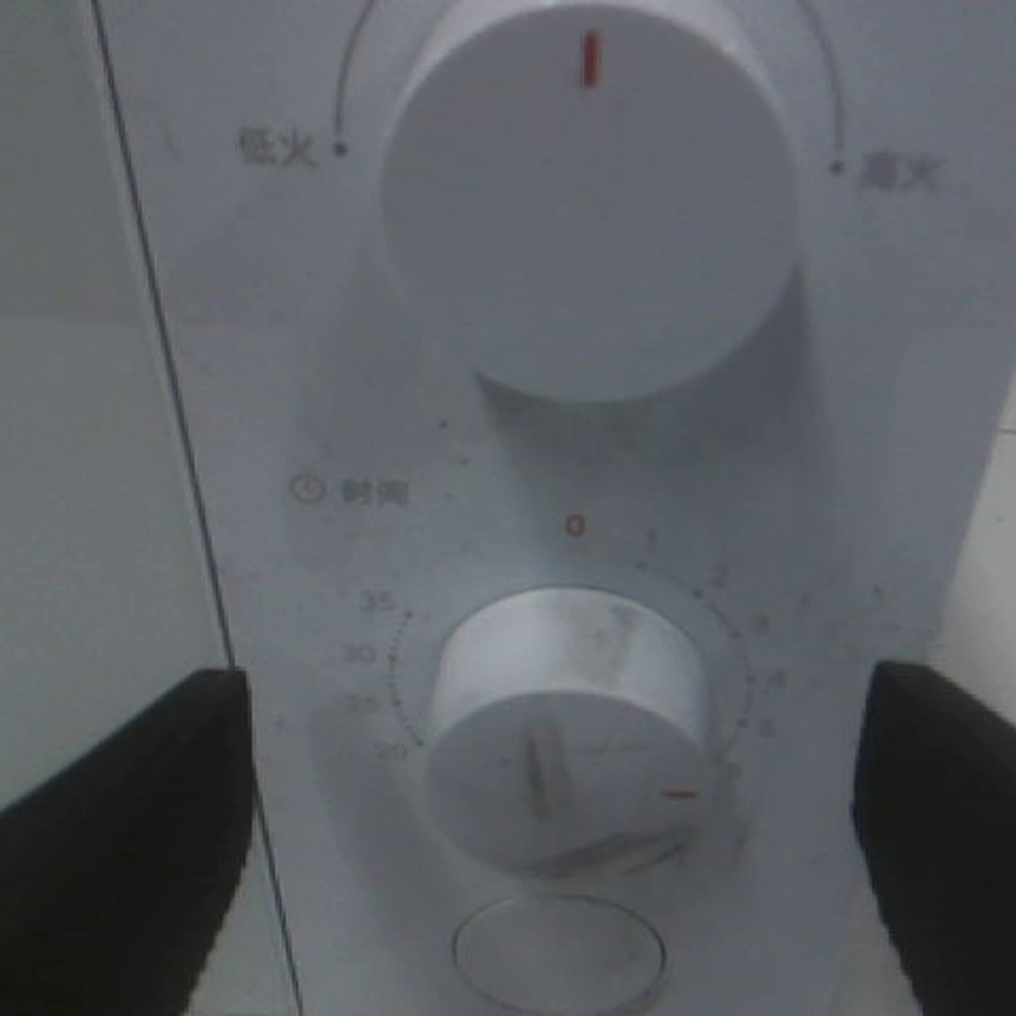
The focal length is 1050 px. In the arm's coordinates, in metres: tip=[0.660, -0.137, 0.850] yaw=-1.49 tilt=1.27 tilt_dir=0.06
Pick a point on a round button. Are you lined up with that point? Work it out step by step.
Round button: at (557, 951)
Going straight down, the gripper lands at: (554, 775)
Offset right in the picture ≈ 0.006 m
Offset up in the picture ≈ 0.015 m, after correcting for the viewing angle (in raw pixels, the point is below the landing spot)
Picture right, in the arm's axes = (cos(yaw), sin(yaw)) = (cos(-1.49), sin(-1.49)) = (0.081, -0.997)
Picture up, in the arm's axes = (-sin(yaw), cos(yaw)) = (0.997, 0.081)
Move = offset right × picture right + offset up × picture up = 0.006 × (0.081, -0.997) + 0.015 × (0.997, 0.081) = (0.015, -0.005) m
Goal = tip + move = (0.660, -0.137) + (0.015, -0.005) = (0.675, -0.142) m
Distance to move = √(0.015² + (-0.005)²) = 0.016 m
Lined up (within 0.02 m)? 0.016 < 0.02, so yes
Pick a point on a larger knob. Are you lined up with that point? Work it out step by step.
Larger knob: at (593, 202)
Going straight down, the gripper lands at: (554, 775)
Offset right in the picture ≈ -0.001 m
Offset up in the picture ≈ 0.009 m
Picture right, in the arm's axes = (cos(yaw), sin(yaw)) = (cos(-1.49), sin(-1.49)) = (0.081, -0.997)
Picture up, in the arm's axes = (-sin(yaw), cos(yaw)) = (0.997, 0.081)
Move = offset right × picture right + offset up × picture up = -0.001 × (0.081, -0.997) + 0.009 × (0.997, 0.081) = (0.009, 0.002) m
Goal = tip + move = (0.660, -0.137) + (0.009, 0.002) = (0.669, -0.135) m
Distance to move = √(0.009² + 0.002²) = 0.009 m
Lined up (within 0.02 m)? 0.009 < 0.02, so yes
